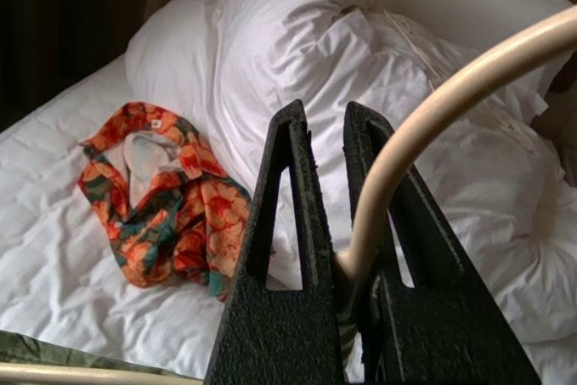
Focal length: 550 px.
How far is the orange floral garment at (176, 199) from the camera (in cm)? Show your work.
True size ≈ 22.4 cm
Edges: (112, 249), (220, 166)
Size in the image = √((220 - 112)² + (249 - 166)²) = 136 px
Distance from the camera = focal length × true size / size in the image = 550 × 22.4 / 136 = 90.6 cm
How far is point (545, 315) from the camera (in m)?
0.925
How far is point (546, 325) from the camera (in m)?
0.932
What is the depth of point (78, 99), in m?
1.188
